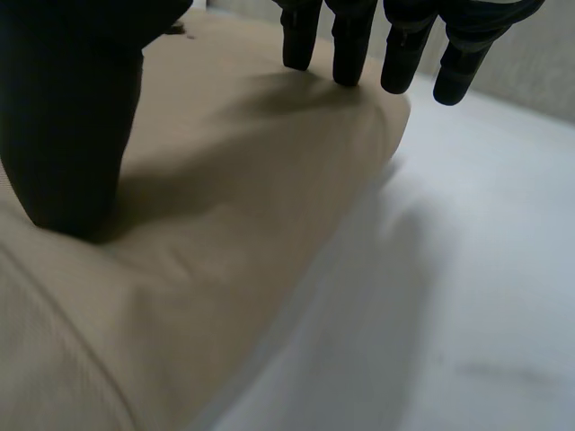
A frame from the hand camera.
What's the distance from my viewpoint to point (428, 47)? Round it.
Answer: 57 centimetres.
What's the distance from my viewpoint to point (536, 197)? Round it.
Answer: 27 centimetres.
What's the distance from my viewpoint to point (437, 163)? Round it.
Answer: 29 centimetres.
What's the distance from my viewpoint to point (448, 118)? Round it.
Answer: 42 centimetres.
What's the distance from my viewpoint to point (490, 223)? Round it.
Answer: 23 centimetres.
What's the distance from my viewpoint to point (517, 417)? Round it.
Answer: 12 centimetres.
